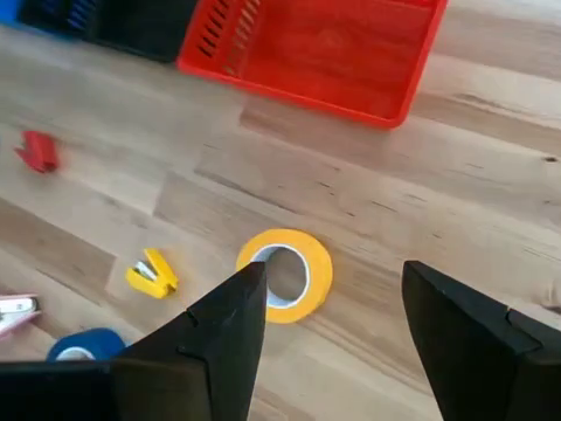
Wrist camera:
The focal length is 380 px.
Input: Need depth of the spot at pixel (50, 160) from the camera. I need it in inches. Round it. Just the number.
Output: 14
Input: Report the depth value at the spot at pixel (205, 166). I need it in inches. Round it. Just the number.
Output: 12
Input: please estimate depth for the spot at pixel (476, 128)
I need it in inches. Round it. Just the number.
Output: 9
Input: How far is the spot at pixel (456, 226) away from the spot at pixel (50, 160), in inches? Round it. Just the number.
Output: 13
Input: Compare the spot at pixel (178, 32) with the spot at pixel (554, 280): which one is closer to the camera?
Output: spot at pixel (554, 280)
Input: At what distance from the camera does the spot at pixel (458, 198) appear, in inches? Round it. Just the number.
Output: 9
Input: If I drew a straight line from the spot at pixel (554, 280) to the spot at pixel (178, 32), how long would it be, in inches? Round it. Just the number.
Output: 13
